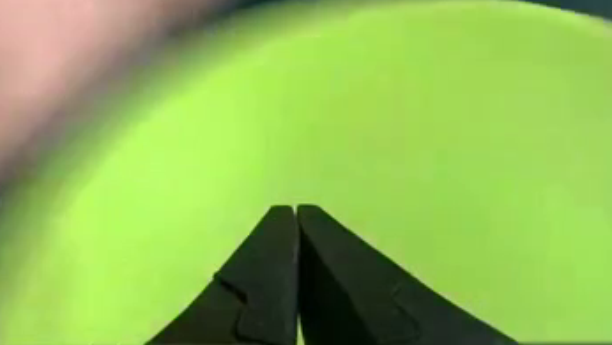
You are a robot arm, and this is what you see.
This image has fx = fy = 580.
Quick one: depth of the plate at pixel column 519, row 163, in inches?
Somewhere near 6.9 in.
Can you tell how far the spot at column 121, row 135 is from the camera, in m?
0.178 m or so.
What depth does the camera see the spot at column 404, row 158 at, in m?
Somewhere near 0.177 m.
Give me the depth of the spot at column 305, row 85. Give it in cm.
The spot at column 305, row 85 sits about 18.2 cm away.
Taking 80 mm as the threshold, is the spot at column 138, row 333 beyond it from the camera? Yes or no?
yes
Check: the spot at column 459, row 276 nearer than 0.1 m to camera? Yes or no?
no
